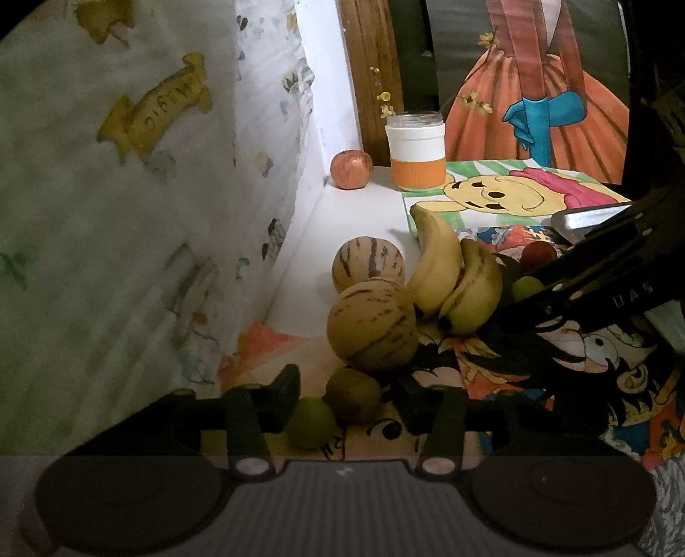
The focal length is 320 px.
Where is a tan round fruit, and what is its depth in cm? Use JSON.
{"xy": [362, 258], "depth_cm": 20.6}
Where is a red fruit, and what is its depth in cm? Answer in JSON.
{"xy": [536, 254], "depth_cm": 22.7}
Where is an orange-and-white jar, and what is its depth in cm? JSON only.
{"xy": [415, 134], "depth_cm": 36.9}
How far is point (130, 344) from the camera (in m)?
0.074
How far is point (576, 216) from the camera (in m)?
0.278
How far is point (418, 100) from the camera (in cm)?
60.7
